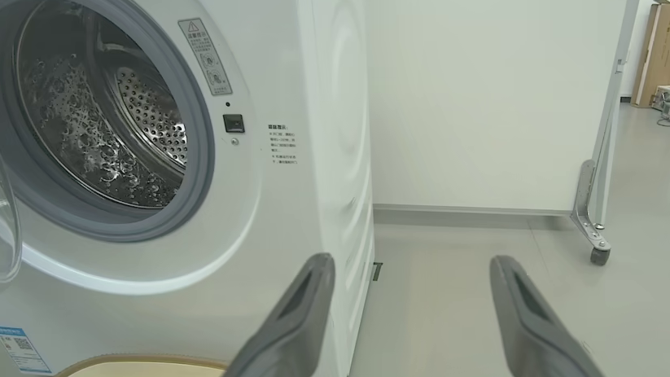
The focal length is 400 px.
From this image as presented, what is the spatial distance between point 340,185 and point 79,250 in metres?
0.386

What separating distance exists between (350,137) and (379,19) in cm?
45.3

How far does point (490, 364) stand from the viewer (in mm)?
690

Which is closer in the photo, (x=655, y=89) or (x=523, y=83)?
(x=523, y=83)

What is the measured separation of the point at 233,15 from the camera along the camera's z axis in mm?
443

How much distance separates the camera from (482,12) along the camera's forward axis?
0.962 meters

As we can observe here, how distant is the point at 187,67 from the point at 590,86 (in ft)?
3.046

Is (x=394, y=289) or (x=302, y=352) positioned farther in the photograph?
(x=394, y=289)

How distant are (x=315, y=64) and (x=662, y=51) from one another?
306.3cm

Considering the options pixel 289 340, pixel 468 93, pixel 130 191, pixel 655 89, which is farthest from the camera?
pixel 655 89

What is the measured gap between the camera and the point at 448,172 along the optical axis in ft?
3.659

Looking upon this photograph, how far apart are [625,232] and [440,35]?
805 mm

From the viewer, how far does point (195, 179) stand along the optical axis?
0.535 metres

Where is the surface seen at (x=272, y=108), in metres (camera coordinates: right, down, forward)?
(-0.066, -0.085, 0.470)

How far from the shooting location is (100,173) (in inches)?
26.49

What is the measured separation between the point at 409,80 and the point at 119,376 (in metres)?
0.870

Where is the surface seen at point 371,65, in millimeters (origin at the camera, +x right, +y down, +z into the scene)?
(94, -301, 1054)

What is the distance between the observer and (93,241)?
0.610m

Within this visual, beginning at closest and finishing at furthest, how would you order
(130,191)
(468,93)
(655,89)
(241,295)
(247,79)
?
(247,79) → (241,295) → (130,191) → (468,93) → (655,89)

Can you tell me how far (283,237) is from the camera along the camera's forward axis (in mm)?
528

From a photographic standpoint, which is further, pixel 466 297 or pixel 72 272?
pixel 466 297

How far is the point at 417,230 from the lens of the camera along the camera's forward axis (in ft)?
4.044

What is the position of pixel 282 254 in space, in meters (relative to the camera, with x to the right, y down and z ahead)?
(-0.070, 0.086, 0.539)
